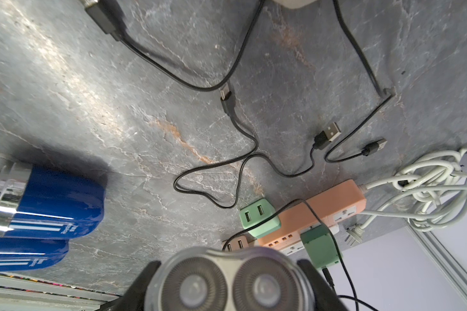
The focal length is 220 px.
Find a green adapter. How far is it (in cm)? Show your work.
Pixel: (316, 238)
Edge pixels: (307, 252), (333, 241)
Size in pixels = sqrt((333 - 307)**2 + (252 - 241)**2) = 28 px
True size ~ 3.8 cm
Distance = focal length * true size / size in pixels = 220 * 3.8 / 28 = 29.9 cm
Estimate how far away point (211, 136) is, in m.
0.178
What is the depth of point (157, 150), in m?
0.173
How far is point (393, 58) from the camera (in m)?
0.171
